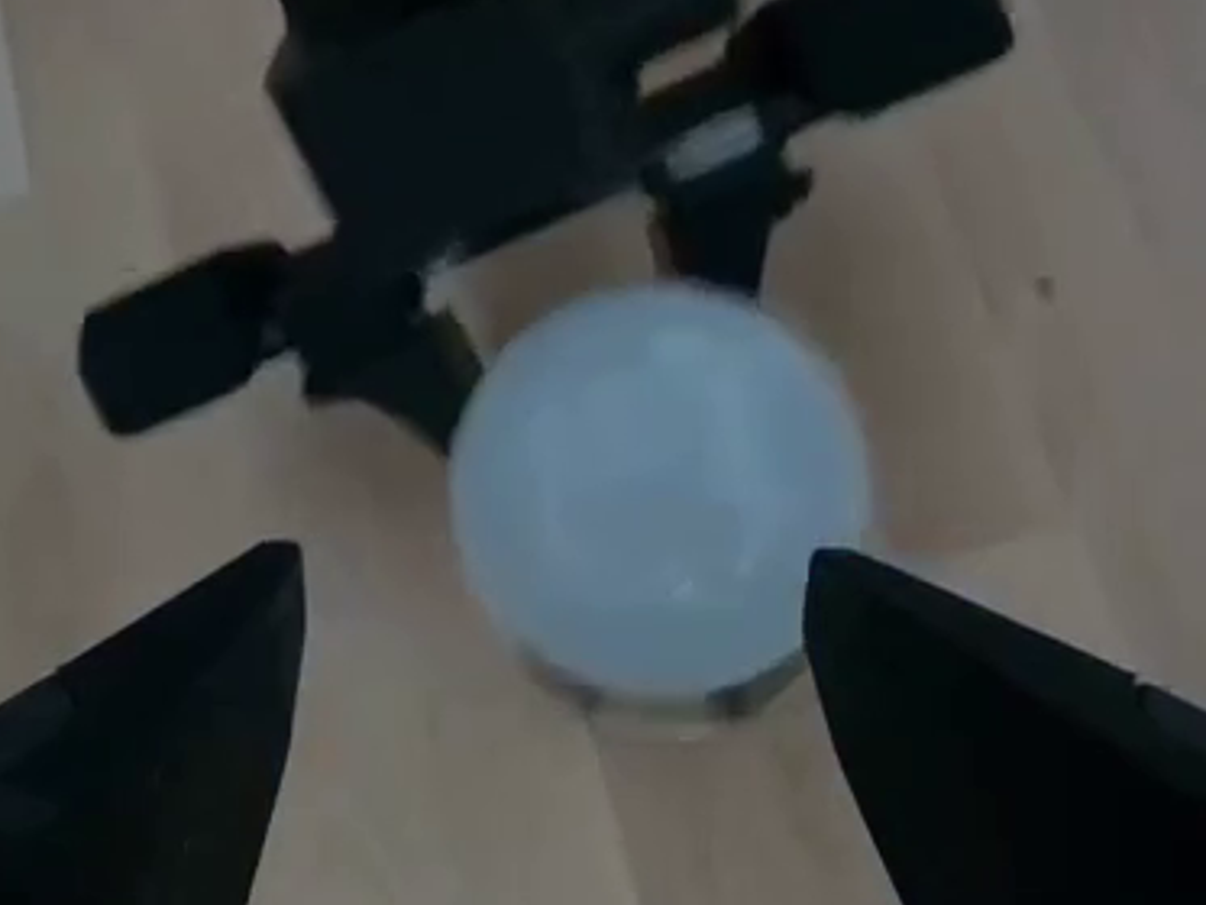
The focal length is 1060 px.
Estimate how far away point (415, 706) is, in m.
0.277
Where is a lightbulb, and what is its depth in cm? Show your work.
Position in the image: (657, 441)
Edges: (560, 667), (755, 306)
Apparent size = √((755 - 560)² + (667 - 306)²) = 410 px
Actual size ≈ 5.8 cm
Depth = focal length · actual size / apparent size = 1060 · 5.8 / 410 = 15.0 cm
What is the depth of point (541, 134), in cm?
14.5
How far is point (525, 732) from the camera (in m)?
0.271
